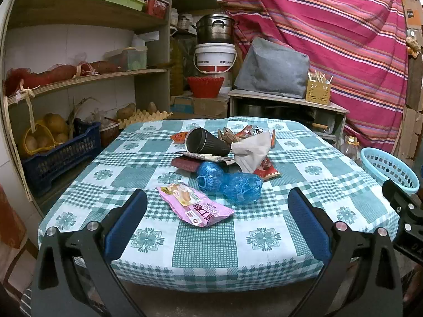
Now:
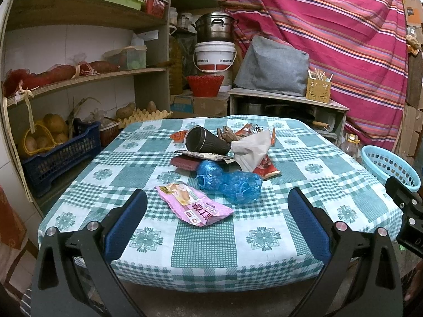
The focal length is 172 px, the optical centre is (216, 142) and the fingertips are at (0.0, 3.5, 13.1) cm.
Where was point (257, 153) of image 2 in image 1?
[257, 154]
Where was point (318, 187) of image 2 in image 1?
[317, 189]
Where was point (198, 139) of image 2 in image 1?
[198, 140]
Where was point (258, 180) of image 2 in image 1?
[258, 181]
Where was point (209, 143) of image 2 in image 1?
[209, 144]
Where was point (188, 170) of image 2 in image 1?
[189, 170]
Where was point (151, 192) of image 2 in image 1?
[152, 192]
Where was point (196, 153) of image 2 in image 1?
[197, 154]
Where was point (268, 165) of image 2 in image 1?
[268, 167]
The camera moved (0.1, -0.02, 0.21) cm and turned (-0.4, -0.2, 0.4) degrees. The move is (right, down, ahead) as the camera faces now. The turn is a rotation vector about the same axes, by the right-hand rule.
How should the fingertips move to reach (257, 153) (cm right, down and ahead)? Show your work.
In image 1: (257, 154)
Lens distortion: small
Without the rotation = (257, 154) rotated by (0.4, 0.2, -0.4) degrees = (258, 153)
Shift in x = 258 - 257 = 1 px, too small to triangulate
Depth ≈ 30.4 cm
Right of the camera = (x - centre x) × depth / focal length = (257 - 216) × 30.4 / 172 = 7.2 cm
Down from the camera = (y - centre y) × depth / focal length = (153 - 142) × 30.4 / 172 = 1.9 cm
Offset = (right, down, depth) - fingertips = (7.2, 1.9, 30.4) - (0.0, 3.5, 13.1) = (7.2, -1.6, 17.3) cm
Would the fingertips close on that exact spot? no
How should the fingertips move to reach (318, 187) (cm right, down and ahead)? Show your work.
In image 1: (317, 189)
Lens distortion: too large to triangulate
Depth ≈ 28.6 cm
Right of the camera ≈ 19.9 cm
Down from the camera ≈ 8.9 cm
Offset = (right, down, depth) - fingertips = (19.9, 8.9, 28.6) - (0.0, 3.5, 13.1) = (19.9, 5.4, 15.5) cm
Would the fingertips close on that exact spot? no
